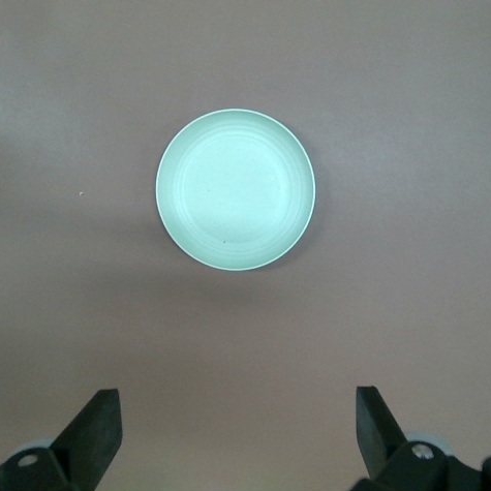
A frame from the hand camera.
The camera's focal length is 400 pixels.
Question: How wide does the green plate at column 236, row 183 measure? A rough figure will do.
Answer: 23 centimetres

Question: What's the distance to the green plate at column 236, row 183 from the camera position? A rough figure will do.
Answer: 58 centimetres

